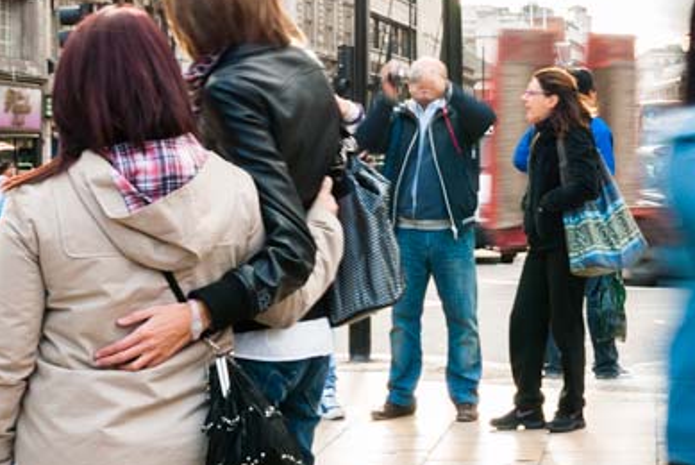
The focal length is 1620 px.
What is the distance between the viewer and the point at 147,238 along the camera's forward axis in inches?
115

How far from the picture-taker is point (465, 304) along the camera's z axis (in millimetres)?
8685

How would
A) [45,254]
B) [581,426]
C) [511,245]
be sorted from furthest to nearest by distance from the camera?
[511,245] → [581,426] → [45,254]

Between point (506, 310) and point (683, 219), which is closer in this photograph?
point (683, 219)

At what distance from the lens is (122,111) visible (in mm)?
2939

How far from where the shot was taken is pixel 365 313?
3.62 m

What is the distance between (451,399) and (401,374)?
42cm

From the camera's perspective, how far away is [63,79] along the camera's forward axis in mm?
2997

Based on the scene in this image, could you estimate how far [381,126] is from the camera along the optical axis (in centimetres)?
875

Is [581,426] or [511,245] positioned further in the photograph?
[511,245]

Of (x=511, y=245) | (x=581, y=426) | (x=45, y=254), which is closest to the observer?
(x=45, y=254)

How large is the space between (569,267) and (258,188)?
208 inches

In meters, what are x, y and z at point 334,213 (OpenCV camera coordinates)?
(-0.03, -0.04, 3.41)

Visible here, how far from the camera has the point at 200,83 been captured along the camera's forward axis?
328 centimetres

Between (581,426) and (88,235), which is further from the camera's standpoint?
(581,426)

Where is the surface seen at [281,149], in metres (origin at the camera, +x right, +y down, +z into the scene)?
(-0.13, -0.16, 3.20)

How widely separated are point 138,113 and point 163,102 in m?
0.05

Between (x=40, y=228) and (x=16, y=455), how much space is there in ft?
1.37

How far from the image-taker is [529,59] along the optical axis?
14.2 metres

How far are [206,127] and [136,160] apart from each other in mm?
277

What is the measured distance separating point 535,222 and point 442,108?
81 cm

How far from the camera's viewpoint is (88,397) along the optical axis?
9.55ft

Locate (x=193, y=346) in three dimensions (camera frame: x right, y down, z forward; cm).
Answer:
(-27, 20, 297)
